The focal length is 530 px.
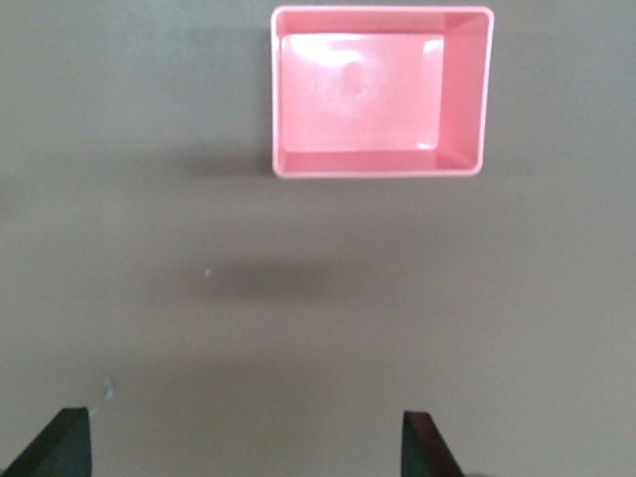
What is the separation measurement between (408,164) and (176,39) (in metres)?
0.197

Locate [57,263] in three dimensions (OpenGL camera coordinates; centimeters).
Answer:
(-21.5, -2.0, -42.5)

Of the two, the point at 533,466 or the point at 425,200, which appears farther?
the point at 533,466

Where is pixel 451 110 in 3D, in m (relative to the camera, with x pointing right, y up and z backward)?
(0.101, 0.097, -0.408)

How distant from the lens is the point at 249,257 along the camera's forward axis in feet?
1.454

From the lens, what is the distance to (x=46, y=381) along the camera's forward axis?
0.451m

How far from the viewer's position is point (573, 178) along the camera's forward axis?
1.503ft

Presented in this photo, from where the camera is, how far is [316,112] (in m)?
0.415

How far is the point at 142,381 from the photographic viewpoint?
461 mm

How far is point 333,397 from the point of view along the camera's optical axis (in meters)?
0.487

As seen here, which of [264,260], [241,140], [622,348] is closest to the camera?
[241,140]

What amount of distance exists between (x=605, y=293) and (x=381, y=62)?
0.950ft

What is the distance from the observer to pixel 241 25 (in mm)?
395

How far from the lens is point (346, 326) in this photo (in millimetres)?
470

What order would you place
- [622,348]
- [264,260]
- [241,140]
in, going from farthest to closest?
[622,348] > [264,260] > [241,140]

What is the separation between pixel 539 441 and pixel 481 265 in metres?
0.194

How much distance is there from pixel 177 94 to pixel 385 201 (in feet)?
0.613

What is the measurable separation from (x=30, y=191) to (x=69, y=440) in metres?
0.333

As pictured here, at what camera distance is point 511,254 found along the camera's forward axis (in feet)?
1.541

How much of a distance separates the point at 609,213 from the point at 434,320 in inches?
6.90

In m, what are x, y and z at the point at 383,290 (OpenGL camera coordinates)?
(0.056, -0.045, -0.465)

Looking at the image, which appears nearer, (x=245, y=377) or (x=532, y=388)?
(x=245, y=377)

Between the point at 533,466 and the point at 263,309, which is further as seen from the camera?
the point at 533,466
